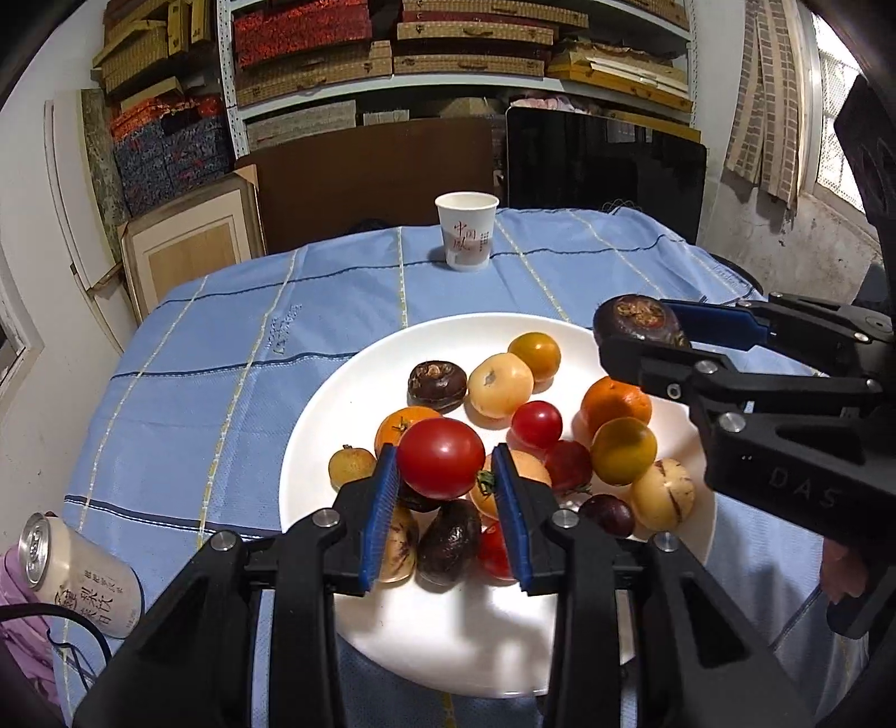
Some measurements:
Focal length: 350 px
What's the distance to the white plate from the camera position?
That's 21.2 cm.
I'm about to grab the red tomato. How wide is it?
It's about 2.8 cm across.
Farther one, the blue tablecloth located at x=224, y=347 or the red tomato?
The blue tablecloth is further.
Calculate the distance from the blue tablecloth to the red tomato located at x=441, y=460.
roughly 32.0 cm
